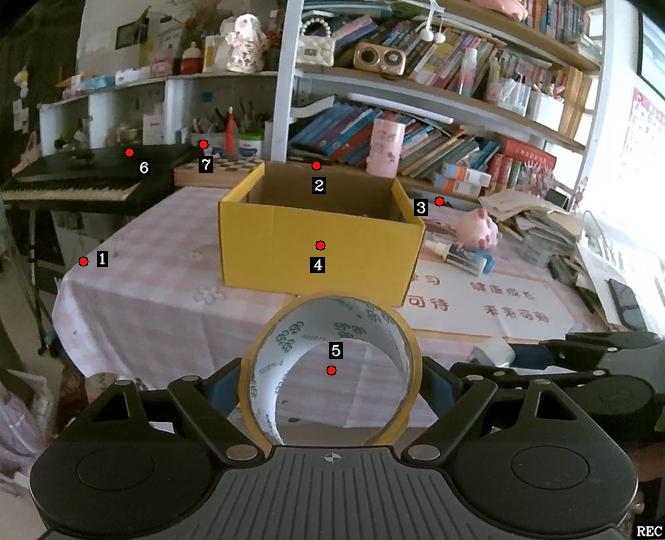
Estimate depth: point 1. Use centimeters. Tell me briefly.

About 38.9 centimetres.

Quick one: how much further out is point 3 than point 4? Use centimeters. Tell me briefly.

Something like 52.6 centimetres.

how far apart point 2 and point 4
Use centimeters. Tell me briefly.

Around 57.1 centimetres, point to point.

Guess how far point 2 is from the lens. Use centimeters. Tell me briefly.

Somewhere near 84.1 centimetres.

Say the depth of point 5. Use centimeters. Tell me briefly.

That's 37.4 centimetres.

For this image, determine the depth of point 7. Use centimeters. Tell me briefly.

Roughly 92.7 centimetres from the viewpoint.

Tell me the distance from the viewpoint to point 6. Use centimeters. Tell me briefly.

I'd estimate 80.3 centimetres.

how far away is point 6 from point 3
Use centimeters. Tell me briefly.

Best guess: 102.3 centimetres.

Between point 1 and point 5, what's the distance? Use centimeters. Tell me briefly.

The distance is about 43.6 centimetres.

